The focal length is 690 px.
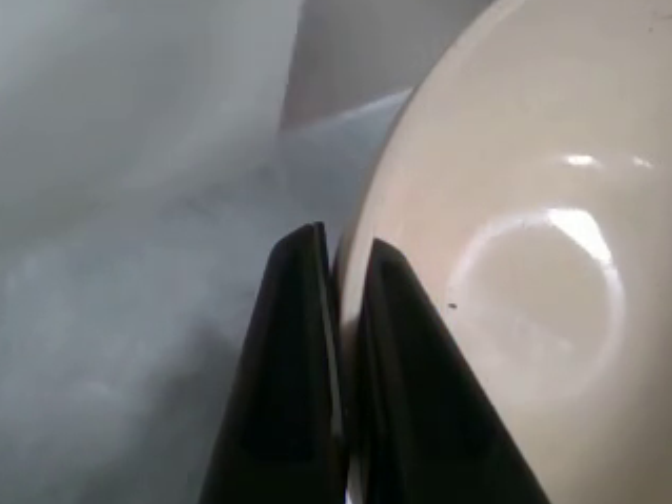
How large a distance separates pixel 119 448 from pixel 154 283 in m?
0.18

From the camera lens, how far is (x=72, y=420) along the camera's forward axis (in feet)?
2.27

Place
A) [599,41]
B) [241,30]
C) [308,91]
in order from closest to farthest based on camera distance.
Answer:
[599,41]
[241,30]
[308,91]

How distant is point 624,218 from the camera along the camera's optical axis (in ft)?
0.56

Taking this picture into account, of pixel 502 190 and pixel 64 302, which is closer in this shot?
pixel 502 190

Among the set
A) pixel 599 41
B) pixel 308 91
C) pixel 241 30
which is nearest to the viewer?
pixel 599 41

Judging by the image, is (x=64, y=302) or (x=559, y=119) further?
(x=64, y=302)

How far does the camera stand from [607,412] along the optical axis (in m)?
0.17

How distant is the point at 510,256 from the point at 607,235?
25 mm

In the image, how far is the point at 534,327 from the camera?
0.556 ft

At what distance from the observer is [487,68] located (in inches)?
5.35

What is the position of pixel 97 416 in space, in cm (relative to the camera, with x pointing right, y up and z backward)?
(-25.0, -17.3, -69.7)

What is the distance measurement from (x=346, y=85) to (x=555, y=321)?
0.51 m

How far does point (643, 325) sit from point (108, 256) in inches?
24.32

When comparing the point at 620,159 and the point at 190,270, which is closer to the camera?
the point at 620,159

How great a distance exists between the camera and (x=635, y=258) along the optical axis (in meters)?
0.17

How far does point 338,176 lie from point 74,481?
16.91 inches

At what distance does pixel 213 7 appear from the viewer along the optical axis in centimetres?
32.3

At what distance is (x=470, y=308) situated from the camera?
166mm

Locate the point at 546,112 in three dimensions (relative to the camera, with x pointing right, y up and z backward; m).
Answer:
(0.046, 0.030, -0.156)

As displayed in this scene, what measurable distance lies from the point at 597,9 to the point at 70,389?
0.67m

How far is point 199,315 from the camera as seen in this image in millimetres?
722

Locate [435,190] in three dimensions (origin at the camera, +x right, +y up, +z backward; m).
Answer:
(0.021, 0.013, -0.152)
